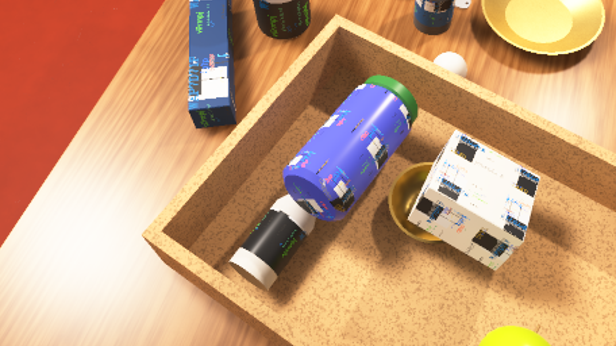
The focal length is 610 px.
Question: Is the jar at pixel column 350, row 147 at less than 0.9 meters from the camera? (yes/no)
Answer: Yes

Question: The box at pixel column 211, row 50 from the jar at pixel column 350, row 147, distance in m?
Answer: 0.233 meters

Question: How much is the distance from the spot at column 85, row 75 to the spot at column 588, row 12 in m?
Answer: 1.348 meters

Question: From where this photo was taken, how far away is the spot at column 223, row 287 in m?
Answer: 0.521 meters

